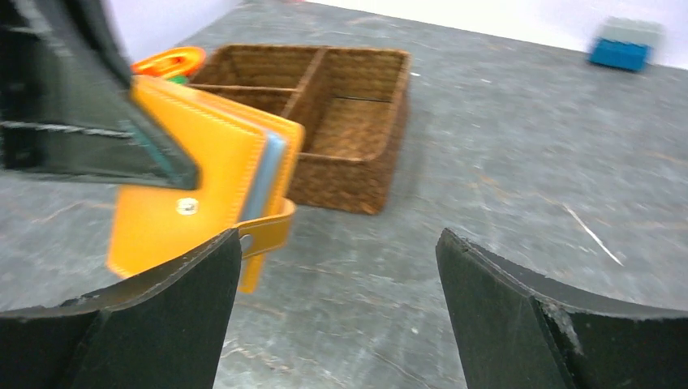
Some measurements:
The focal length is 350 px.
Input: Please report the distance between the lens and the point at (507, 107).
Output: I'd say 17.3 inches.
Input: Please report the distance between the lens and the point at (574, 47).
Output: I'd say 19.9 inches.
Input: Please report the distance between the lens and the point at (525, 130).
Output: I'd say 16.2 inches.
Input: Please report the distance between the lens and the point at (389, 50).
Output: I'd say 16.3 inches.
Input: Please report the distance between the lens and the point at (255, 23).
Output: I'd say 26.9 inches.
